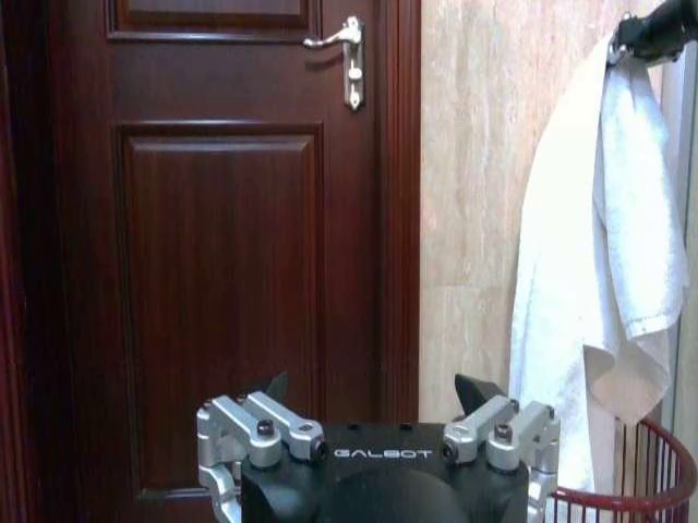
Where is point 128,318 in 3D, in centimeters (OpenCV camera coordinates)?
(-49.8, 9.2, 77.7)

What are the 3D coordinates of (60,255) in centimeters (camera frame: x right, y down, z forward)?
(-62.4, -1.2, 74.9)

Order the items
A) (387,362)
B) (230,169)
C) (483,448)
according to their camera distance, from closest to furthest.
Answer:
(483,448) → (387,362) → (230,169)

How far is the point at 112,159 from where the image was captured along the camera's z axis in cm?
75.2

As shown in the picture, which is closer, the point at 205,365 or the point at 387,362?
the point at 387,362

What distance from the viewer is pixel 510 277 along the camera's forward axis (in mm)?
717

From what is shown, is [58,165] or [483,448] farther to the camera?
[58,165]

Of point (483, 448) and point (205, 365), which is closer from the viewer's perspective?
point (483, 448)

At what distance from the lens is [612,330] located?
0.569 meters

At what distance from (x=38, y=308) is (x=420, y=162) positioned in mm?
779

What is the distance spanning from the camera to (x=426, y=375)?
2.358 feet

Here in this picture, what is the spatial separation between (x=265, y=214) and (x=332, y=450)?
687 mm

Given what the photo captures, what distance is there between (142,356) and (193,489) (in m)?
0.258

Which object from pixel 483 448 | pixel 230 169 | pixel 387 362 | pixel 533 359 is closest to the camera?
pixel 483 448

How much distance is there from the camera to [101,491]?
80.1 centimetres

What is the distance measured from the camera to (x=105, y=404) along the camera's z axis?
78.6 centimetres

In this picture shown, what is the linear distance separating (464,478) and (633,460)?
0.826 m

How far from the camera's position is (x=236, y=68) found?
0.758 meters

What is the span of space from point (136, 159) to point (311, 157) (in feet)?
1.222

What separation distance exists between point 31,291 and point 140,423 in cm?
29.3

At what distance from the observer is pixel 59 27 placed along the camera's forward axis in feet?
2.380

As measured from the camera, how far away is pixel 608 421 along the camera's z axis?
632 millimetres

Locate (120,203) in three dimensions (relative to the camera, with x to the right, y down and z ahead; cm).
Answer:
(-50.3, -9.7, 75.9)
